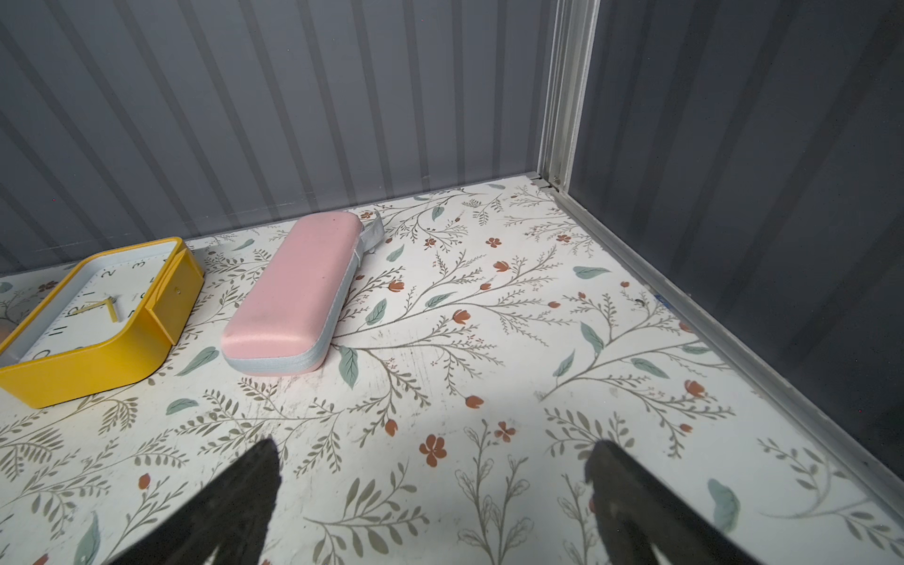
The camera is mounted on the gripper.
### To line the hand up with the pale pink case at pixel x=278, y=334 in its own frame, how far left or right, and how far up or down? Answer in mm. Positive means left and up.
115, -46

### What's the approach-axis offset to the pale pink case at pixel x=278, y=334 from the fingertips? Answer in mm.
119

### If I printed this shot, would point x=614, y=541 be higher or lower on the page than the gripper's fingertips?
lower

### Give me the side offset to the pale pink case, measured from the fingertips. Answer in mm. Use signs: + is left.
115

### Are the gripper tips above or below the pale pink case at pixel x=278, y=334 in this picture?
below

